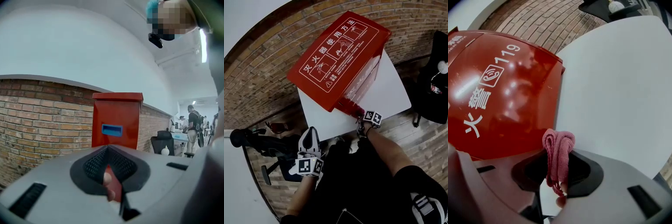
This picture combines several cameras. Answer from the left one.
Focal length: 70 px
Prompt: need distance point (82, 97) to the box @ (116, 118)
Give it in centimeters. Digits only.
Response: 46.3

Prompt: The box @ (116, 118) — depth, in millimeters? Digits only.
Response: 229

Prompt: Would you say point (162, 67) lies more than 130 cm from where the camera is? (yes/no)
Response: Yes

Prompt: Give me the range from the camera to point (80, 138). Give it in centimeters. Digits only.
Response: 53.6

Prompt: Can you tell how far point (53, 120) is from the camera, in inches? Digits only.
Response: 16.7

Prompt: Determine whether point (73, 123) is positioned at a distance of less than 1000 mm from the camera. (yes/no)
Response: Yes

